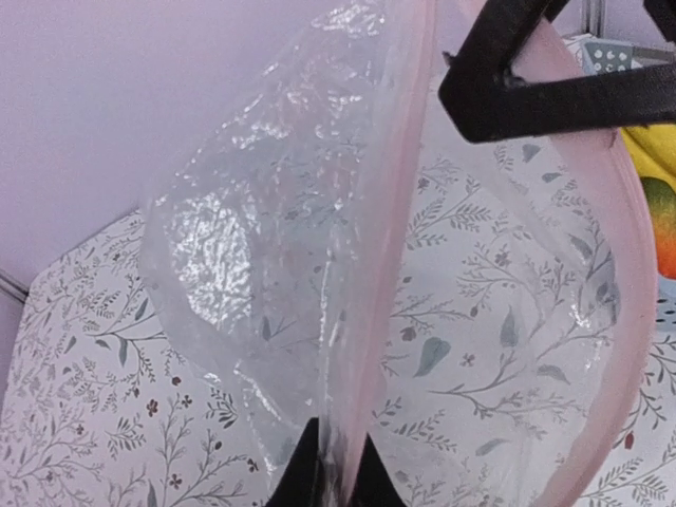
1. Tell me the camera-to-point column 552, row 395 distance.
approximately 19.8 cm
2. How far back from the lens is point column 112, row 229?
approximately 50.8 cm
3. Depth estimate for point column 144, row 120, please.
approximately 41.9 cm
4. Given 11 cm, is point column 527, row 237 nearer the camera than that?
no
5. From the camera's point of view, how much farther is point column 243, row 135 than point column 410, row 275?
approximately 17.1 cm
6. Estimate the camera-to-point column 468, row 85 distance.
approximately 6.8 cm
